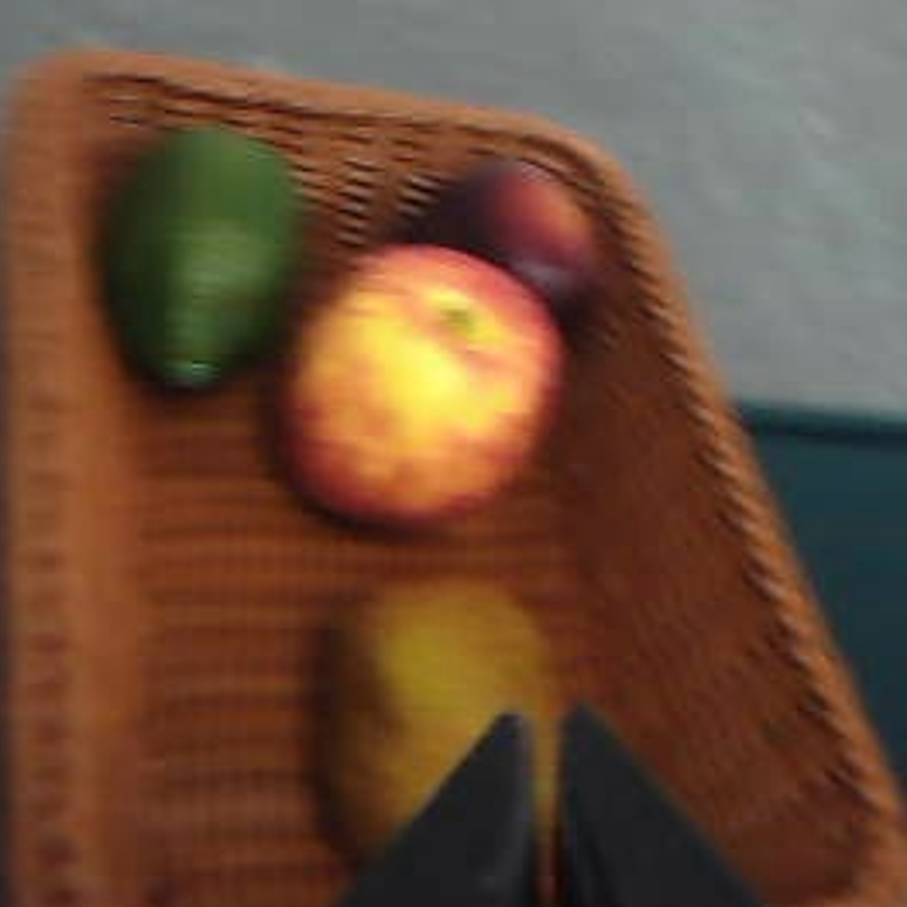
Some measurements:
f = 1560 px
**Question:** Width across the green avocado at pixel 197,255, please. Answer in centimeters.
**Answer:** 5.3

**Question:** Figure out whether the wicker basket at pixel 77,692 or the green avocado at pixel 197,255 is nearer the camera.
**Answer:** wicker basket

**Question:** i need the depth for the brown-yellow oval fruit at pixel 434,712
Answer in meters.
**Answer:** 0.340

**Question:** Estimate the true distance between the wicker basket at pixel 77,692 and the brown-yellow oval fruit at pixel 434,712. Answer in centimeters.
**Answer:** 7.6

